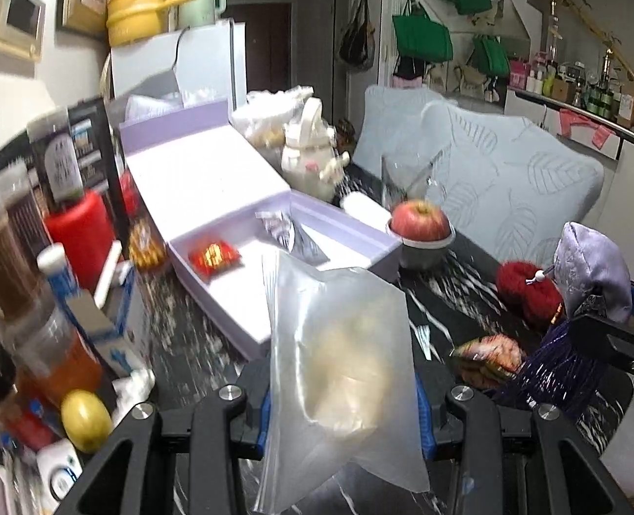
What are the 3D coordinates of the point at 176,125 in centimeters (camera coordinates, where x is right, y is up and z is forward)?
(-26.3, 24.1, 47.6)

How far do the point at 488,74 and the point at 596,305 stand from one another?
271.7 centimetres

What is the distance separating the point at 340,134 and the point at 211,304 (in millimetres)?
2507

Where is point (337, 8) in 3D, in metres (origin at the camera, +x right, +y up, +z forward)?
(0.149, 2.575, 2.330)

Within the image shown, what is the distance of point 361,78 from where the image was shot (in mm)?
2105

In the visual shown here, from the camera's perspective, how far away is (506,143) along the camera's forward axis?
0.501 metres

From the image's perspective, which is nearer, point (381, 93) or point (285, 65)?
point (381, 93)

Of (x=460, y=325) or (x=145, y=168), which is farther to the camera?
(x=145, y=168)

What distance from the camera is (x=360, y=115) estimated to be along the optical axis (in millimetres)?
2310

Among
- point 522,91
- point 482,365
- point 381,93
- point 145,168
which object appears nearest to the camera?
point 482,365

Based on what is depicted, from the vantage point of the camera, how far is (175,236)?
379mm

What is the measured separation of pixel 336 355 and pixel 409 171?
40.4 cm

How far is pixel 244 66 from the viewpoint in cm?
93.8

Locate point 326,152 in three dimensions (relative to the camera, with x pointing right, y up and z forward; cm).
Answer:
(1.5, 18.0, 49.6)

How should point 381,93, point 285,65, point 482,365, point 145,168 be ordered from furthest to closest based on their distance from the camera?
point 285,65 > point 381,93 > point 145,168 > point 482,365

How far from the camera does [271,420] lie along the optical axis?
73mm

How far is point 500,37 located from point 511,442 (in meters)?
2.873

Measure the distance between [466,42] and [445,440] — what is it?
2.751 m

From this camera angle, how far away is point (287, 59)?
10.809ft

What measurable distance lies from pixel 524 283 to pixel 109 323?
1.483 feet

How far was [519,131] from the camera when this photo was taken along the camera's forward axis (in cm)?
48.3

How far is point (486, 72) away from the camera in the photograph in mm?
1836
